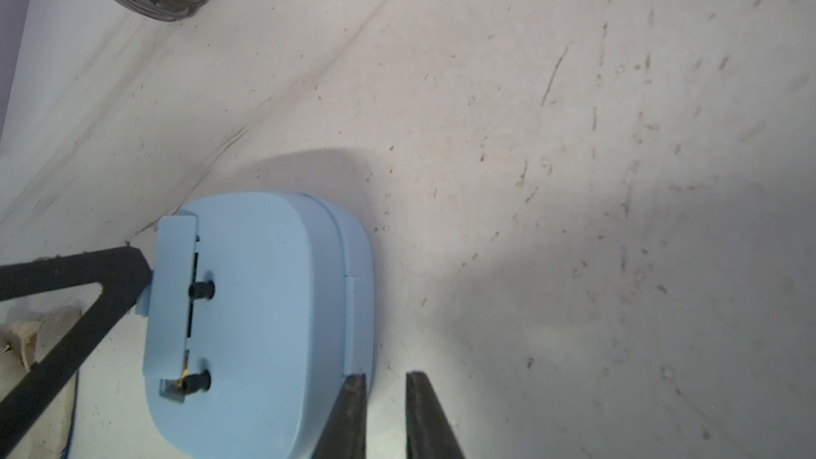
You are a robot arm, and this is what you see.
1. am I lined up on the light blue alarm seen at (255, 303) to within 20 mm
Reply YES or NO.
NO
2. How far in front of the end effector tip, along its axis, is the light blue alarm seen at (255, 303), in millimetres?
Still 24 mm.
